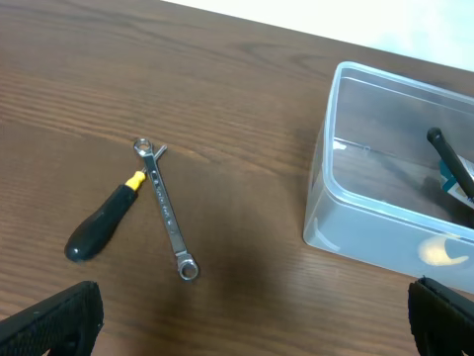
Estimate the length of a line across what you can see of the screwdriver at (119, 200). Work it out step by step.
Real size ≈ 10.6 cm
Edge pixels: (72, 260), (145, 169)
Size in the image = √((145 − 72)² + (260 − 169)²) = 117 px
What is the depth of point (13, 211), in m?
0.277
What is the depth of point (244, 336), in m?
0.248
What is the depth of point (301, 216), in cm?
32.9
